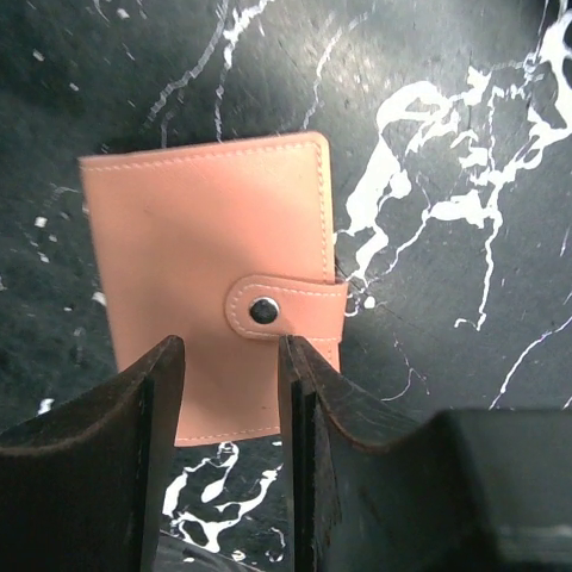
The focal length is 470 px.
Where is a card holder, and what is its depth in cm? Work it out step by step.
Pixel: (213, 247)
Opposite edges: (106, 305), (334, 276)
Size in the image = √((334 - 106)² + (305 - 276)²) = 230 px
Real size ≈ 7.6 cm
Distance from the camera = focal length · real size / size in the image = 470 · 7.6 / 230 = 15.5 cm
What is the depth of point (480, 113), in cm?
14.7
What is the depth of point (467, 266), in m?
0.166
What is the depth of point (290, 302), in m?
0.151
